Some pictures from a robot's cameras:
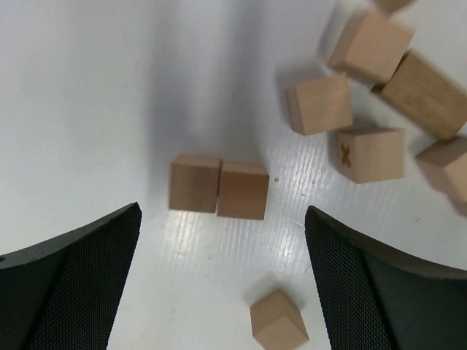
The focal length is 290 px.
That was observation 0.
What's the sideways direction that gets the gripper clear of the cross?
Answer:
left
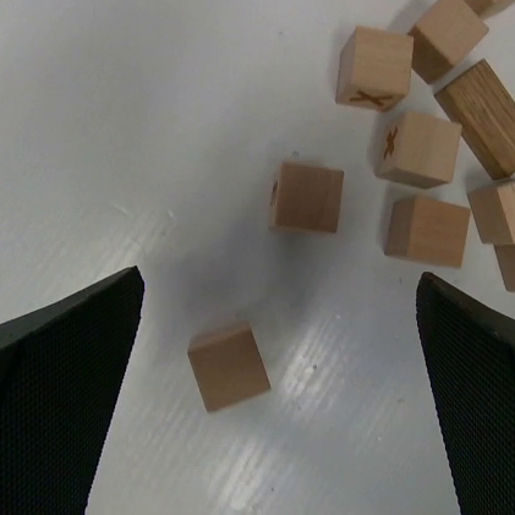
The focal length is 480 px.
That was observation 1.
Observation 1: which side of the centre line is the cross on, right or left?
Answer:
right
